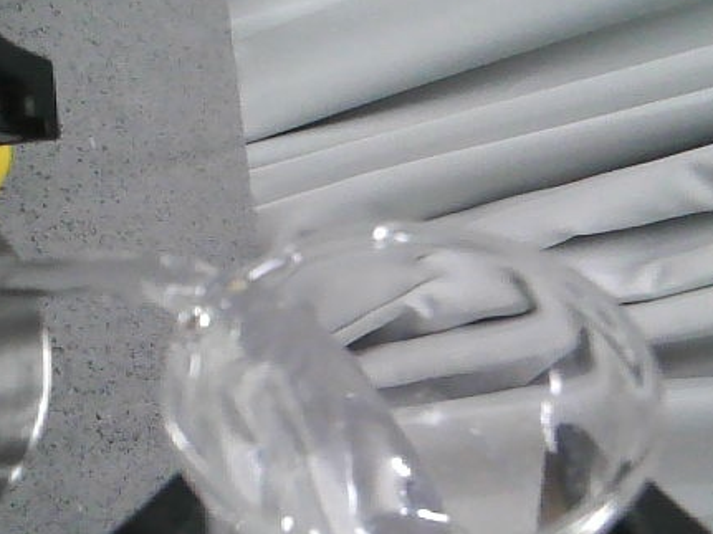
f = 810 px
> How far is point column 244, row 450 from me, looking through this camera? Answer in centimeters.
10.7 cm.
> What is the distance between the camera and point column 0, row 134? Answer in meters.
0.181 m.
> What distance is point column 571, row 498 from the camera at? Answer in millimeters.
101 mm.
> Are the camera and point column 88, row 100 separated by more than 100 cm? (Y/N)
N.
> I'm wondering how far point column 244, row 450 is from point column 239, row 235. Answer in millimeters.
544 mm.
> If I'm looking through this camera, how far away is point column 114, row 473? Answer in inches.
18.1 in.
